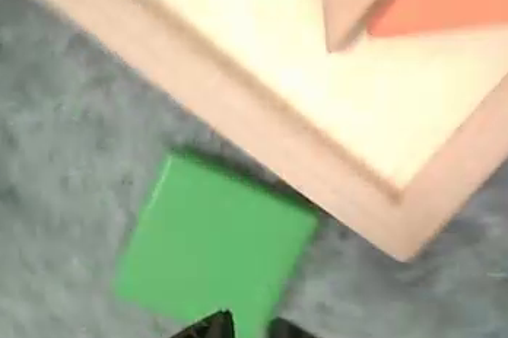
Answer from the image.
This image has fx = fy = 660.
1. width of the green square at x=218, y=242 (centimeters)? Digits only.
3.5
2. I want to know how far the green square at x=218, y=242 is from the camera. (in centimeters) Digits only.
14.6
